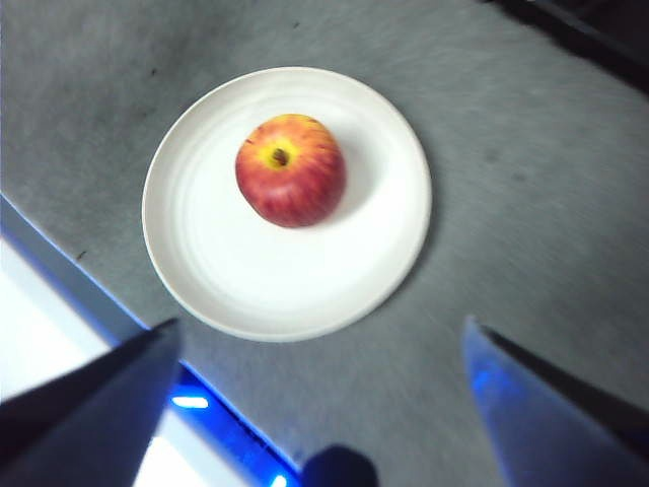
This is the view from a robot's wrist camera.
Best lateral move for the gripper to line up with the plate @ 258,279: left.
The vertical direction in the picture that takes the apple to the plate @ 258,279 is down.
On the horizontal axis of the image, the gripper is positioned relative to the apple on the right.
